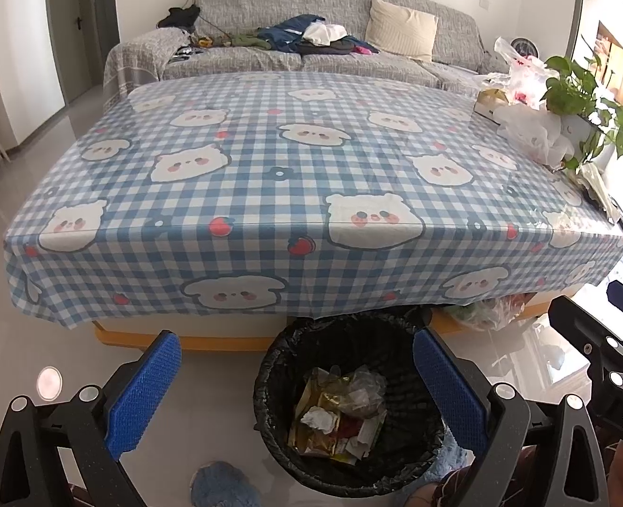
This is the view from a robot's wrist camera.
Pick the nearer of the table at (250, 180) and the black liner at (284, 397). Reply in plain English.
Checking the table at (250, 180) against the black liner at (284, 397), the one with less depth is the table.
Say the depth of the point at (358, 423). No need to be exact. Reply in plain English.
The picture puts the point at (358, 423) at a depth of 46 cm.
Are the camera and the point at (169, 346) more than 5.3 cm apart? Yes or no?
Yes
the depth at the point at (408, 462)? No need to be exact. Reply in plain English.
Measured from the camera, the point at (408, 462) is 31 cm away.
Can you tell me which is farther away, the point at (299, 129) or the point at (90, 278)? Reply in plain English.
From the camera's viewpoint, the farther of the point at (299, 129) and the point at (90, 278) is the point at (299, 129).
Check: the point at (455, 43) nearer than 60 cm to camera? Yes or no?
No
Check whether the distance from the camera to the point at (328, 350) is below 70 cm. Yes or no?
Yes
